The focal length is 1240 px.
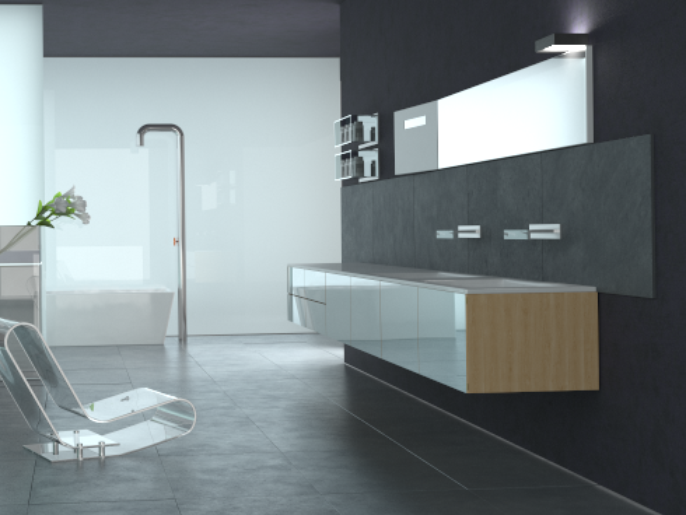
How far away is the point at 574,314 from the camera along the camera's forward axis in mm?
6879

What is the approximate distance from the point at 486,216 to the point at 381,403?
222cm

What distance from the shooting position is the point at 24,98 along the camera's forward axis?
12454 millimetres

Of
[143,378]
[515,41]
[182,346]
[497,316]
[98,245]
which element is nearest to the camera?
[497,316]

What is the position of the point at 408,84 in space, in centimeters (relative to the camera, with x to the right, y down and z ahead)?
(54, -146, 1058)

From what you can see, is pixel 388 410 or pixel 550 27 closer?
pixel 550 27

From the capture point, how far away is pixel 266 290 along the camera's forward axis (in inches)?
666

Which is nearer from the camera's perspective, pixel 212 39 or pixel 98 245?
pixel 212 39

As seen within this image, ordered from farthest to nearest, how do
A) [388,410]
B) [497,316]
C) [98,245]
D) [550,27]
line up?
[98,245], [388,410], [550,27], [497,316]

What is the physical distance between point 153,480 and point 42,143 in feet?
20.9

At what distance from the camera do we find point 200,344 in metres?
15.4

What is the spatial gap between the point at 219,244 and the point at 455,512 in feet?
35.5

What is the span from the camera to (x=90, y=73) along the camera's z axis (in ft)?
53.6

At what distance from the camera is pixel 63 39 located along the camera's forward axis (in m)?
14.9

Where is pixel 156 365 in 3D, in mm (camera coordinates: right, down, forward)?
(-1966, 1145, 12966)

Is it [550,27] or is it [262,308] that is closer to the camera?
[550,27]

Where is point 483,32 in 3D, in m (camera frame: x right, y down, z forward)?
(0.96, -1.55, 8.67)

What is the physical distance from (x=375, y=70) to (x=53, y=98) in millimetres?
6199

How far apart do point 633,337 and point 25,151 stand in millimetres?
7732

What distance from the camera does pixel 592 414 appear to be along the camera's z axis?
703 cm

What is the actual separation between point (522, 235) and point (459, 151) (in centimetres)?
180

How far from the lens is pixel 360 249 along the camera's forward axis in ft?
40.4

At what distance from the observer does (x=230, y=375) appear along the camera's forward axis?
12.1 meters
